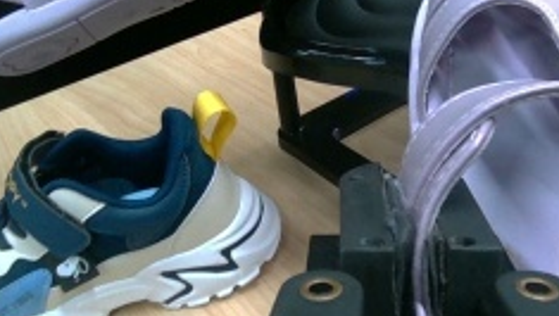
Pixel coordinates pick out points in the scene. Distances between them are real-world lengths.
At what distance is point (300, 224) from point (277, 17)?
142mm

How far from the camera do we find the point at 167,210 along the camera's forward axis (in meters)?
0.27

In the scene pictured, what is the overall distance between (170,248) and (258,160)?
0.14 meters

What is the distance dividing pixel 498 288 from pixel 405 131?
0.36 meters

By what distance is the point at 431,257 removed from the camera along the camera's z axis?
3.30 inches

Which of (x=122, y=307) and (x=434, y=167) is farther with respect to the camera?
(x=122, y=307)

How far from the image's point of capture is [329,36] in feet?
1.09

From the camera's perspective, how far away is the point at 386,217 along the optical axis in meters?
0.09

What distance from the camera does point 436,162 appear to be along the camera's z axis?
0.335ft

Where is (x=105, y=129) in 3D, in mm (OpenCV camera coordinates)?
(-152, -25, 488)

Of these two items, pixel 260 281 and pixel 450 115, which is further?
pixel 260 281

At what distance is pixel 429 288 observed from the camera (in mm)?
83

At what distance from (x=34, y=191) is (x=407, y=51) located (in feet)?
0.67

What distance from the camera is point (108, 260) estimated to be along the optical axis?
28.2cm

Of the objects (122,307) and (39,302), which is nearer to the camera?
(39,302)

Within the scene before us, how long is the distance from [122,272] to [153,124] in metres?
0.21

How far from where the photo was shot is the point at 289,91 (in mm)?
396

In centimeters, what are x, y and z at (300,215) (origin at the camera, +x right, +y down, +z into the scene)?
(1.6, 3.9, 35.7)

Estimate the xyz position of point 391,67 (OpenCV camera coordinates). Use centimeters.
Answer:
(6.2, -5.0, 28.0)

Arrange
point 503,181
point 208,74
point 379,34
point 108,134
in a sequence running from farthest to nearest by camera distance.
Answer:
point 208,74
point 108,134
point 379,34
point 503,181

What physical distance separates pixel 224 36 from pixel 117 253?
15.07 inches

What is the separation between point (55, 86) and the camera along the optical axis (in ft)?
1.97

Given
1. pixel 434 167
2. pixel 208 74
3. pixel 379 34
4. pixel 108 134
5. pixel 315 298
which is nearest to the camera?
pixel 315 298
